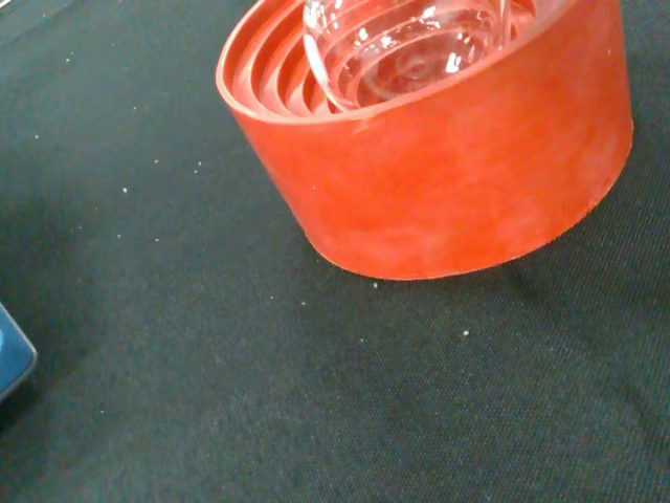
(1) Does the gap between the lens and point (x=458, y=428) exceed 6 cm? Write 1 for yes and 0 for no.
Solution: 1
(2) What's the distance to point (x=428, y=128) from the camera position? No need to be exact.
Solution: 12 cm.
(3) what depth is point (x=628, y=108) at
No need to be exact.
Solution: 16 cm.
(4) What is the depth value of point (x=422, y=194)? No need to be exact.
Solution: 13 cm.
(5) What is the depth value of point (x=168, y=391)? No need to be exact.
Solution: 16 cm.
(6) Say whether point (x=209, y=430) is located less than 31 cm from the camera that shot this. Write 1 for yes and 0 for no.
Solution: 1
